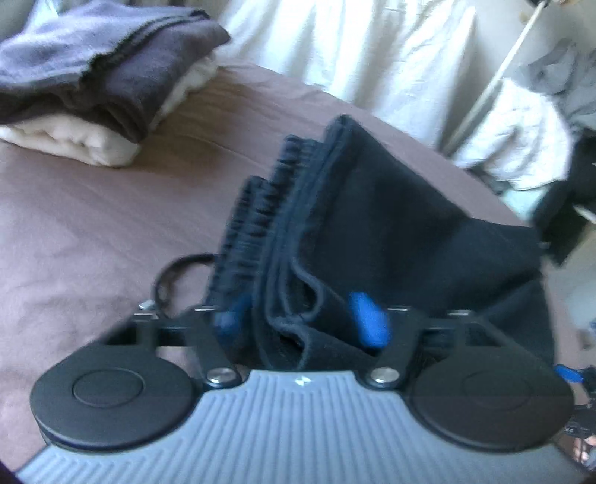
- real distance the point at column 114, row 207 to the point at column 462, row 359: 10 in
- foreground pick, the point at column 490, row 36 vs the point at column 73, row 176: The point at column 73, row 176
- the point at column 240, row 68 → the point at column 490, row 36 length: 46 in
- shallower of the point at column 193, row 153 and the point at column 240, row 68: The point at column 193, row 153
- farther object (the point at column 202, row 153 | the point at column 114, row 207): The point at column 202, row 153
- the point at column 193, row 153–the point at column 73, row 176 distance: 5 in
